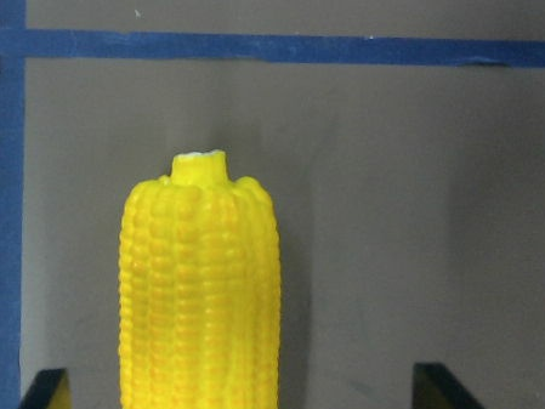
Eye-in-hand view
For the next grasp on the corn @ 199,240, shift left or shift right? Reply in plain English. The answer is left.
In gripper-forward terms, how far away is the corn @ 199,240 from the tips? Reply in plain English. About 0.7 centimeters, forward only.
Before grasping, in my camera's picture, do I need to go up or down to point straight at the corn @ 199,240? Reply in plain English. Up.
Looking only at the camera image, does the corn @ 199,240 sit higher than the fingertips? Yes.
